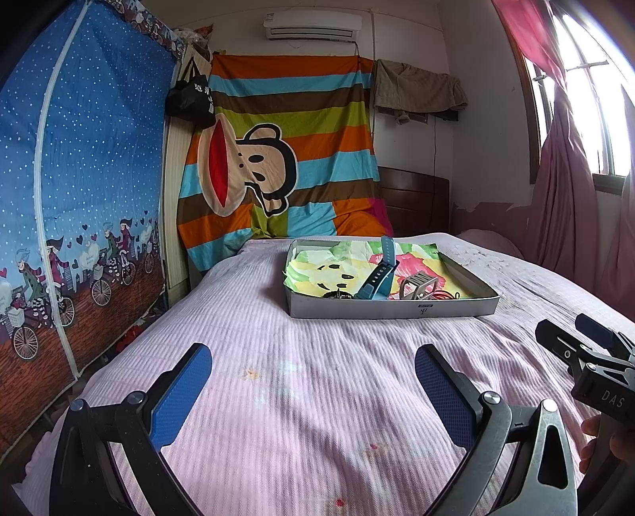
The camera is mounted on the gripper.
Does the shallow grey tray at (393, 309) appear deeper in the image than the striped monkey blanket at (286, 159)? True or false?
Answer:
False.
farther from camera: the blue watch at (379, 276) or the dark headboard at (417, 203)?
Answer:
My answer is the dark headboard.
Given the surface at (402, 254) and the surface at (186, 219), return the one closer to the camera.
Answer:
The surface at (402, 254), by the look of it.
